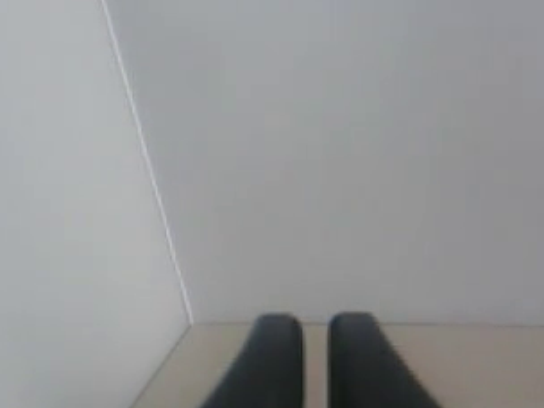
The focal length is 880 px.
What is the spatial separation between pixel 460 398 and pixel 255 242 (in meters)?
0.225

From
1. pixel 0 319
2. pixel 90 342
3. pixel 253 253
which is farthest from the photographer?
pixel 253 253

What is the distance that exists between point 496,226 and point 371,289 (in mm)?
129

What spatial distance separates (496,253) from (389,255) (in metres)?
0.091

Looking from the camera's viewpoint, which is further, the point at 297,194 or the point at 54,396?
the point at 297,194

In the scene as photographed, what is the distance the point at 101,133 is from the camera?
27.66 inches

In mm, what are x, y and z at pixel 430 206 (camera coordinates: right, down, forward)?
(130, 2, 715)

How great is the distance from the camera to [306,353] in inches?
30.47

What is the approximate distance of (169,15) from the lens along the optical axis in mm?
706

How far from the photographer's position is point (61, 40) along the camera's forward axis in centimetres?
65.4

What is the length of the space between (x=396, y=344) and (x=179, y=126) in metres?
0.264

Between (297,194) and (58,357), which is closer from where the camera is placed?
(58,357)

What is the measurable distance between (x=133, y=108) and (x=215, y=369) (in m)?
0.235

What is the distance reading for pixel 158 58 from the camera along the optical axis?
72.7cm

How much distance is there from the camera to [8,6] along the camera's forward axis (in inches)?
23.42

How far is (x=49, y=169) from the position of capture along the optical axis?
636 millimetres

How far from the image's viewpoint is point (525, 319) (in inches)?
29.07

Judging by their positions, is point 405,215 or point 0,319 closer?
point 0,319

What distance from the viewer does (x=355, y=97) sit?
2.264 ft

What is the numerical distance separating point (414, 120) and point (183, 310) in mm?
298

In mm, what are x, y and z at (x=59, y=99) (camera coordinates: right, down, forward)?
(-154, -77, 650)

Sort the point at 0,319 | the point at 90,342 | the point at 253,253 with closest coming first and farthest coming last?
the point at 0,319
the point at 90,342
the point at 253,253

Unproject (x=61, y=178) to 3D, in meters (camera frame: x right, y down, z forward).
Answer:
(-0.152, -0.019, 0.650)
